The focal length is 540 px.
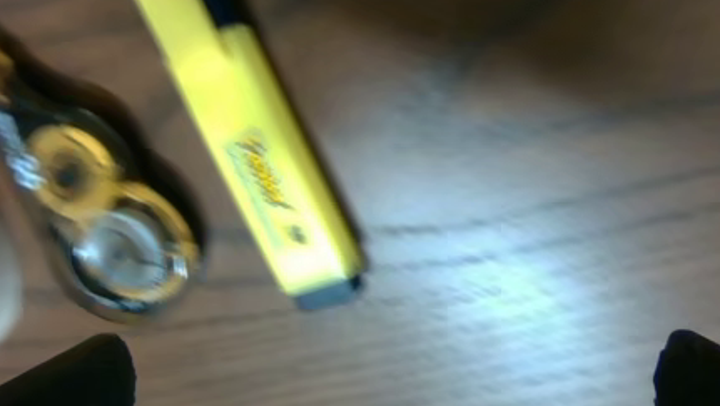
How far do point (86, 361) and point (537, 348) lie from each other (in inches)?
5.15

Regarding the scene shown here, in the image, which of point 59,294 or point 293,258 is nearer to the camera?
point 293,258

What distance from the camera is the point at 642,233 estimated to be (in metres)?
0.15

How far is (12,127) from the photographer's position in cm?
16.7

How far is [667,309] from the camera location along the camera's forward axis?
157 millimetres

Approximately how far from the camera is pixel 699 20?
12.9cm

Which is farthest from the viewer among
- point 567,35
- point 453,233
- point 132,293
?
point 132,293

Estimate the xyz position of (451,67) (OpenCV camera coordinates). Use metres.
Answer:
(0.025, -0.037, 0.145)

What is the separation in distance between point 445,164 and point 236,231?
70 mm

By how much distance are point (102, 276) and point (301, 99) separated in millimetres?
89

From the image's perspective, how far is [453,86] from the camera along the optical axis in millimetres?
147

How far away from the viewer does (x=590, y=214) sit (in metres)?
0.15

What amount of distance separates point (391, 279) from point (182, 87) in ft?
0.28

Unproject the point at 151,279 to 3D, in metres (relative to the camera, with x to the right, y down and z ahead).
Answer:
(-0.067, 0.025, 0.180)

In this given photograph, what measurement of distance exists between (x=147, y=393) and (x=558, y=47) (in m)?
0.18

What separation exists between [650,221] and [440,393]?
8.7 cm

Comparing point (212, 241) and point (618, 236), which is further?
point (212, 241)

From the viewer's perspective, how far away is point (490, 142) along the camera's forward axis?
0.15 metres

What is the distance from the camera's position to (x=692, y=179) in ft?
0.47

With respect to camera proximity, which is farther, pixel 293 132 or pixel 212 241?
pixel 212 241

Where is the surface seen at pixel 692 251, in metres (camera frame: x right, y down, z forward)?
(0.095, 0.014, 0.149)

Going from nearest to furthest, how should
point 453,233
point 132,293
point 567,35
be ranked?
point 567,35, point 453,233, point 132,293

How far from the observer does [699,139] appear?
13.9cm
